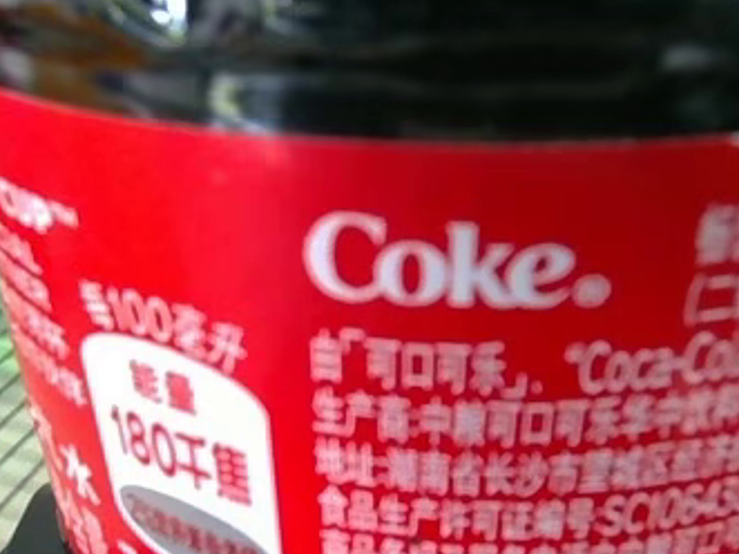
From pixel 300,378 to the bottle at 474,345 it is 1.0 centimeters.
The vector from pixel 432,208 to pixel 103,224 has a length of 1.9 centimeters.
The 3D distance between pixel 83,519 and pixel 626,235 comes to 3.9 centimeters.
The camera is separated from the bottle at 474,345 by 4.5 centimeters.
Pixel 510,213 and pixel 260,396 are 1.7 centimeters apart.
Measured from the camera, pixel 300,378 is 4.8 centimeters away.
